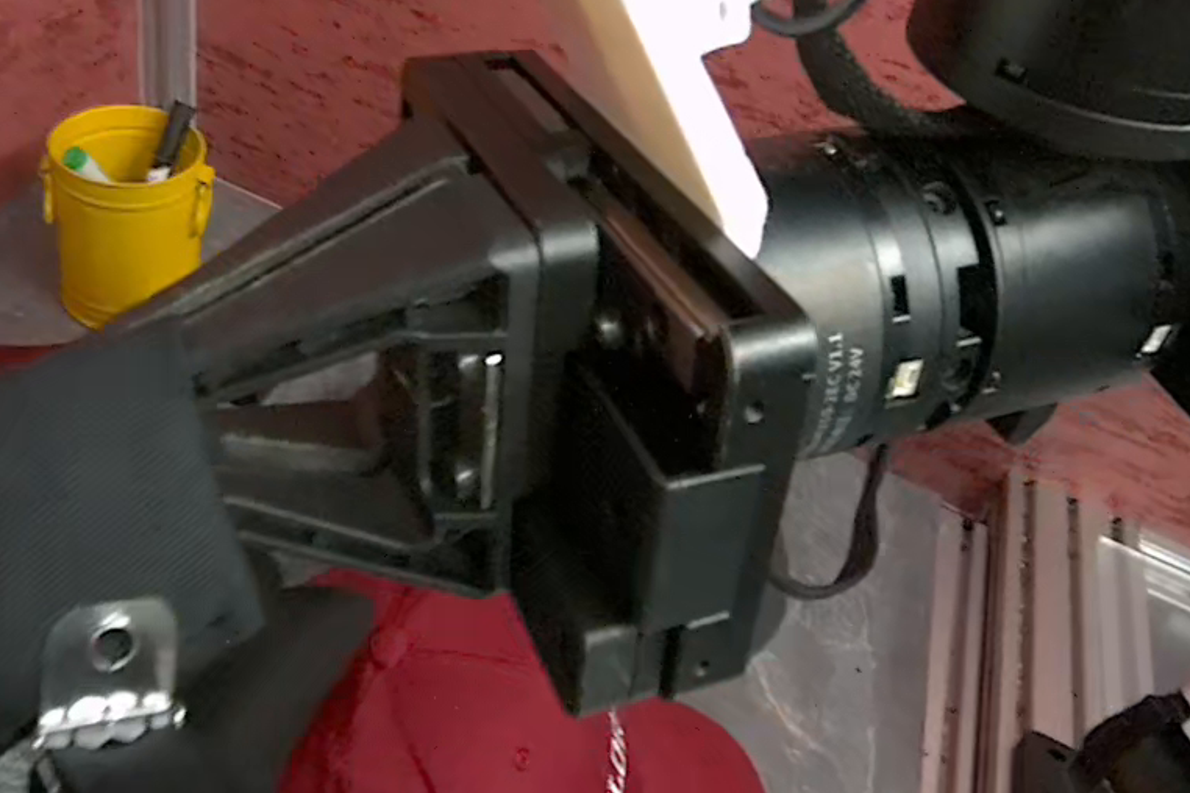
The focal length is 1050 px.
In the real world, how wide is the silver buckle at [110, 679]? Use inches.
0.7
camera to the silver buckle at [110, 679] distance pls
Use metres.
0.137
